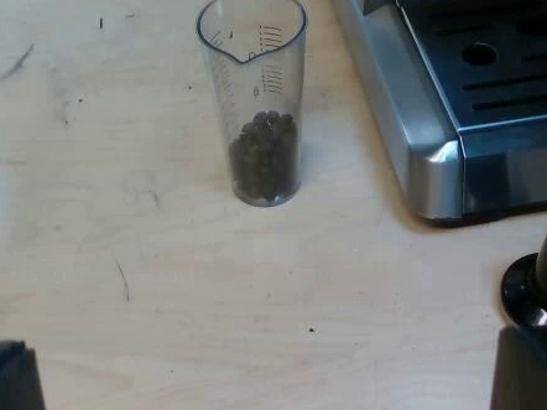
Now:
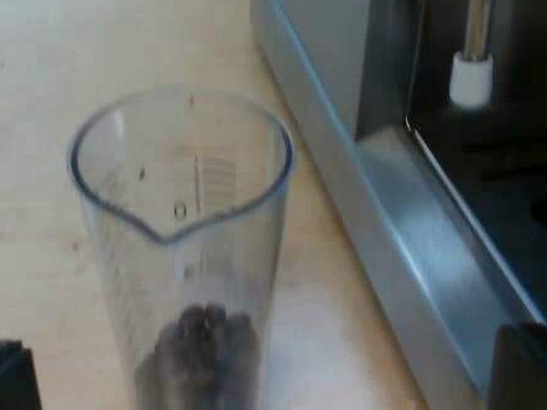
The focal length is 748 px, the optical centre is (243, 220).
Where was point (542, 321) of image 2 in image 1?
[450, 112]
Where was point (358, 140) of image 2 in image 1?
[365, 15]
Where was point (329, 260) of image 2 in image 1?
[350, 94]
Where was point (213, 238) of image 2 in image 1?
[266, 62]
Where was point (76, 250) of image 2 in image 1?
[190, 89]
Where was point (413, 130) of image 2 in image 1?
[400, 7]
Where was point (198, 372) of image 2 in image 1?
[263, 144]
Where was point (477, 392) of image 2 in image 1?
[409, 149]
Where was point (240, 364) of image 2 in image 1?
[284, 137]
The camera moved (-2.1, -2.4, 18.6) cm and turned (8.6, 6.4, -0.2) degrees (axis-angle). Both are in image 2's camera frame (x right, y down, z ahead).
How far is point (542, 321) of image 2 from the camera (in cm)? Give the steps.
In image 1: (450, 112)
Lens distortion: small
Corrected for the turn = (450, 112) rotated by (-8.6, -6.4, 0.2) degrees = (361, 227)
Shift in x = 361 − 542 = -181 px
Pixels from centre = 361 − 243 = 118 px
Depth = (focal length × move right − pixels from centre × move ahead) / shift = (748 × (-2.1) − 118 × 18.6) / (-181) = (-1570.8 − 2194.8) / (-181) = -3765.6 / (-181) = 20.8 cm
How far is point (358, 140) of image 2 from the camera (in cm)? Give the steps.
In image 1: (365, 15)
Lens distortion: small
Corrected for the turn = (365, 15) rotated by (-8.6, -6.4, 0.2) degrees = (279, 134)
Shift in x = 279 − 358 = -79 px
Pixels from centre = 279 − 243 = 36 px
Depth = (focal length × move right − pixels from centre × move ahead) / shift = (748 × (-2.1) − 36 × 18.6) / (-79) = (-1570.8 − 669.6) / (-79) = -2240.4 / (-79) = 28.4 cm
